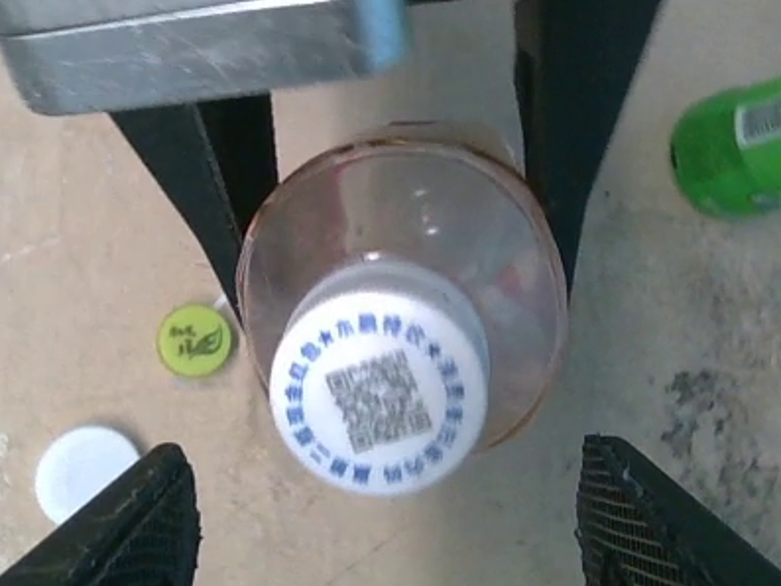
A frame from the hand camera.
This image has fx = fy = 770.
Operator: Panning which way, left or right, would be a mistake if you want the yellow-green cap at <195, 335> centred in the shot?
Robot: right
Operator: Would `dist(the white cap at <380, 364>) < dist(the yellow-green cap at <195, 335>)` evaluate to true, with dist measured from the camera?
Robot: yes
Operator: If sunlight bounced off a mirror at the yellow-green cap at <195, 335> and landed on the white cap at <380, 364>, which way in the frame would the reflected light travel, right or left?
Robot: right
